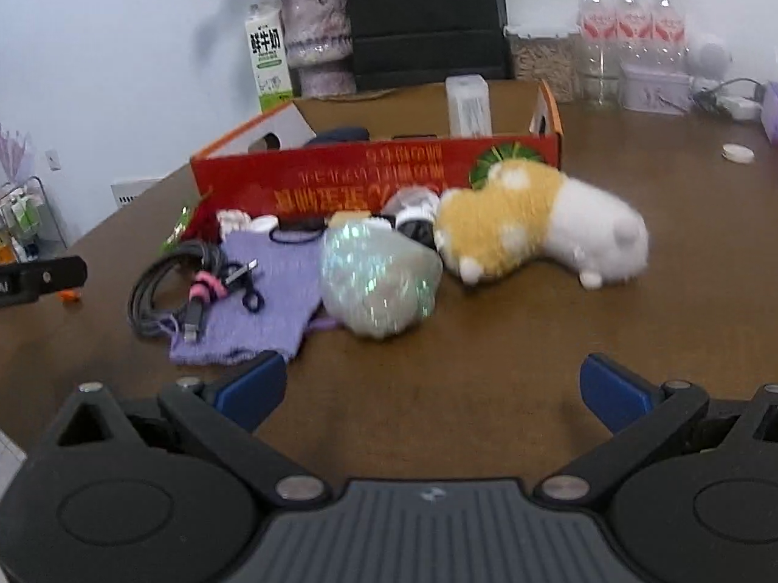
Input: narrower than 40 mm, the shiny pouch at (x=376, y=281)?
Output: no
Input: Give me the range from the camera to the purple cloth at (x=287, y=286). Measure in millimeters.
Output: 303
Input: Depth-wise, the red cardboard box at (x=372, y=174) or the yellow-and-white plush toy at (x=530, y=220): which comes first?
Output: yellow-and-white plush toy
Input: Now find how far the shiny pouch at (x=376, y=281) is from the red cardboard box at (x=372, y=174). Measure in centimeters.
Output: 15.4
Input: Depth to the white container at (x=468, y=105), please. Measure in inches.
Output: 17.8
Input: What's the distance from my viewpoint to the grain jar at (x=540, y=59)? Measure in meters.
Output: 0.663
